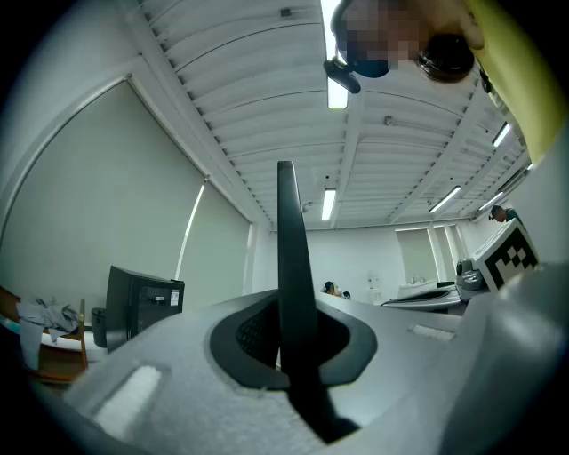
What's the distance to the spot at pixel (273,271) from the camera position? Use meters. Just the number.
3.83
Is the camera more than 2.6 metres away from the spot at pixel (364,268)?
yep
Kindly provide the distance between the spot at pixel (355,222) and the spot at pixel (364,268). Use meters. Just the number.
1.41
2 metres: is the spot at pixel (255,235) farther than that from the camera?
yep
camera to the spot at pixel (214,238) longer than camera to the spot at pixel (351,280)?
nope
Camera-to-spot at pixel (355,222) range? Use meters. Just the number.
3.88
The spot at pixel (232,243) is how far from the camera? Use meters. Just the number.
2.55
